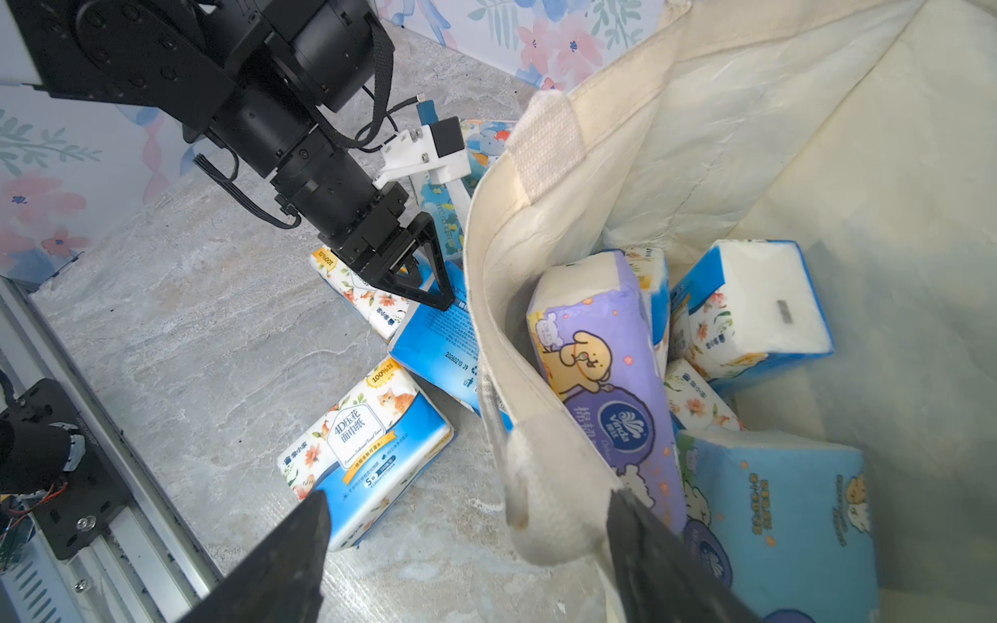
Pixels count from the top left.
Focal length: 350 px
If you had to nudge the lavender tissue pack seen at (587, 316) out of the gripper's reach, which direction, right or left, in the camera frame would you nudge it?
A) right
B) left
A)
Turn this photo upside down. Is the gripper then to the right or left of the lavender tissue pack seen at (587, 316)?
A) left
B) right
B)
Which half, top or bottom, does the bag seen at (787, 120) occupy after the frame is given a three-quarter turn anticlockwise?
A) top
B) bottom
B)
